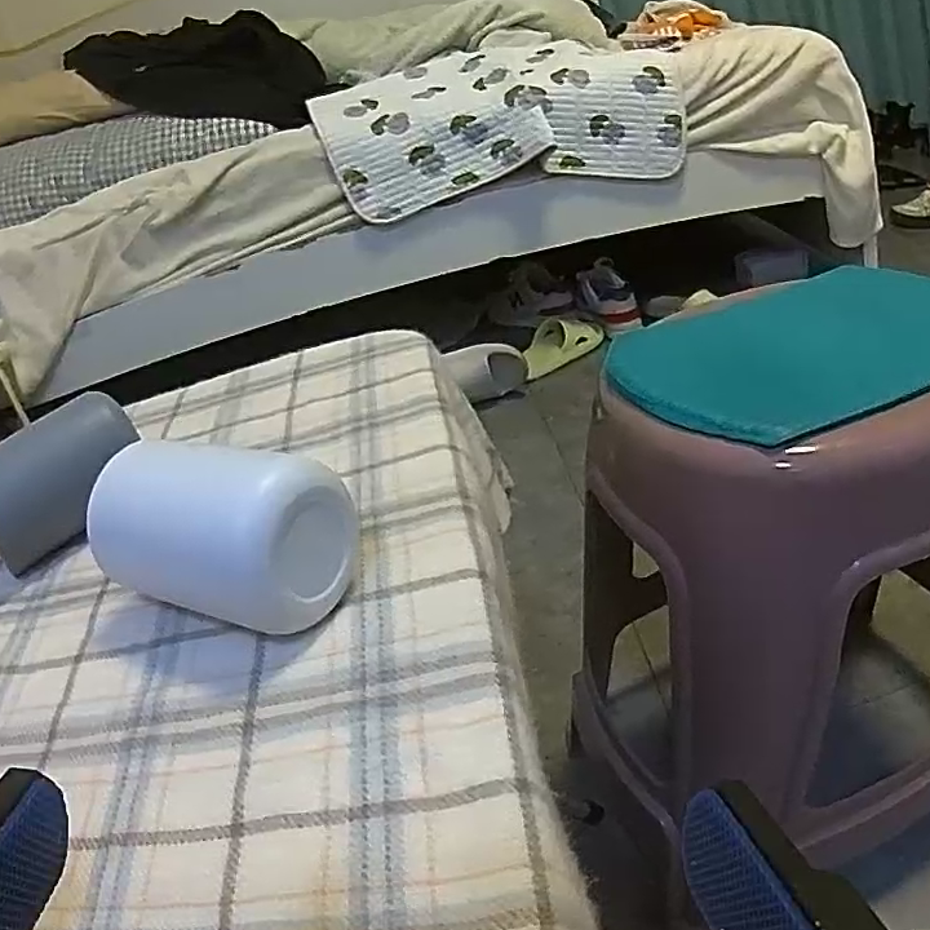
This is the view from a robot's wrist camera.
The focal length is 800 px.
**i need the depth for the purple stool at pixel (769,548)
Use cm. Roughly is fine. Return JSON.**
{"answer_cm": 42}

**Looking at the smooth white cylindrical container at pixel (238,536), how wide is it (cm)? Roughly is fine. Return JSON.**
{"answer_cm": 7}

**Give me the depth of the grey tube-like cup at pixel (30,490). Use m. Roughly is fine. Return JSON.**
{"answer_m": 0.40}

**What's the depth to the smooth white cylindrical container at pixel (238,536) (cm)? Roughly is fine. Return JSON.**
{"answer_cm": 28}

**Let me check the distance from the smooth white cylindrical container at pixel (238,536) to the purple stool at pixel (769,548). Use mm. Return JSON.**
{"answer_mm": 309}

